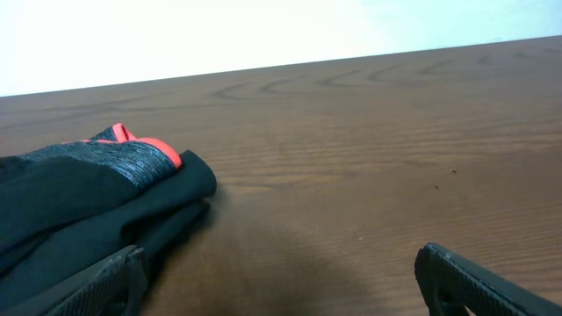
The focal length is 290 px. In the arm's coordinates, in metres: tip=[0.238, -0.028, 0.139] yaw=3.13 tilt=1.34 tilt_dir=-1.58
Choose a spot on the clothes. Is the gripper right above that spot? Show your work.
Clothes: at (88, 197)
Spot straight below the gripper: below the picture
Offset right in the picture ≈ -0.134 m
Offset up in the picture ≈ 0.081 m
Picture right, in the arm's axes = (cos(yaw), sin(yaw)) = (cos(3.13), sin(3.13)) = (-1.000, 0.012)
Picture up, in the arm's axes = (-sin(yaw), cos(yaw)) = (-0.012, -1.000)
Move = offset right × picture right + offset up × picture up = -0.134 × (-1.000, 0.012) + 0.081 × (-0.012, -1.000) = (0.133, -0.083) m
Goal = tip + move = (0.238, -0.028) + (0.133, -0.083) = (0.371, -0.111) m
Length of the move = √(0.133² + (-0.083)²) = 0.157 m
Lined up (within 0.02 m)? 0.157 ≥ 0.02, so no
